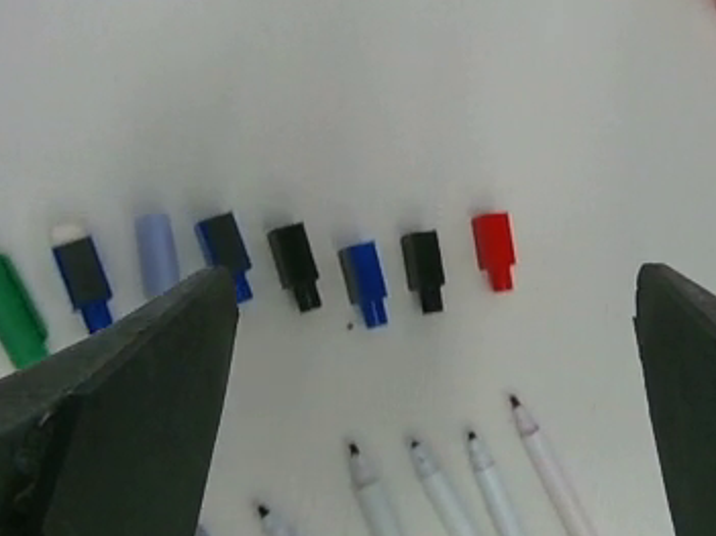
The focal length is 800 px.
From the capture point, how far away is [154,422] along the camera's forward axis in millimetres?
112

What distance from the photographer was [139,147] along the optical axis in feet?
0.972

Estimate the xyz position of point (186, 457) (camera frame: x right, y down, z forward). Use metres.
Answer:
(-0.025, 0.028, 0.126)

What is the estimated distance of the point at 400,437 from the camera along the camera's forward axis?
1.037 feet

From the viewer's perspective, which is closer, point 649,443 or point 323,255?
point 323,255

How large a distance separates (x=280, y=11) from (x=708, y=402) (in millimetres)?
263

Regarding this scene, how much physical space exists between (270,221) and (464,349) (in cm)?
9.5

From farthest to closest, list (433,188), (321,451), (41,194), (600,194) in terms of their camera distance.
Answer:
(600,194)
(433,188)
(321,451)
(41,194)

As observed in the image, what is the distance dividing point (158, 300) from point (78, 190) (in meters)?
0.172

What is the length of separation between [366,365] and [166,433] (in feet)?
0.661

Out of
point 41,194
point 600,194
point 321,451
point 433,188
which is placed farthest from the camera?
point 600,194

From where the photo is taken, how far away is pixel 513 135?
355mm

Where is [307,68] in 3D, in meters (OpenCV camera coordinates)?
(-0.021, -0.082, 0.324)

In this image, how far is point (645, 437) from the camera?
1.172 feet

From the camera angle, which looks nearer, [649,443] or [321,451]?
[321,451]

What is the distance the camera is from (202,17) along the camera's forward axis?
12.26 inches

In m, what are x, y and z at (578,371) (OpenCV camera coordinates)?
(0.097, 0.046, 0.349)

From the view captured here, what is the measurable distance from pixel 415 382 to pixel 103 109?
156 mm

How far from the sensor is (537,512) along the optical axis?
33.3cm

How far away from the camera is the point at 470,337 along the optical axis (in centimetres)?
33.3

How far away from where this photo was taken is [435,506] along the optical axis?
0.315m

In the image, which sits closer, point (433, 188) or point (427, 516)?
point (427, 516)

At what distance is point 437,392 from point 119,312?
0.125 m
